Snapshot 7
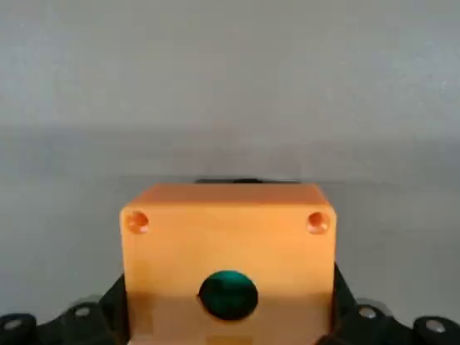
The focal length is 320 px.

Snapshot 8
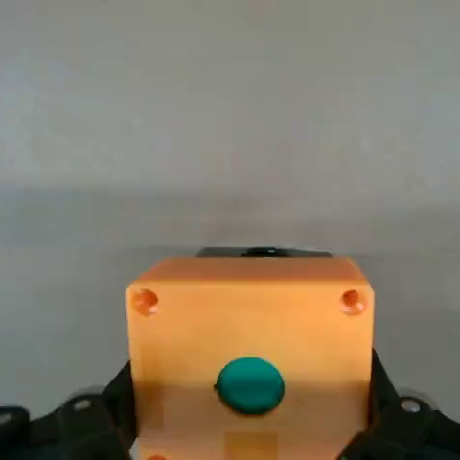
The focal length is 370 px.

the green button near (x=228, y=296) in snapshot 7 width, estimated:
2.1 cm
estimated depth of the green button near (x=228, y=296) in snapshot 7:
12.1 cm
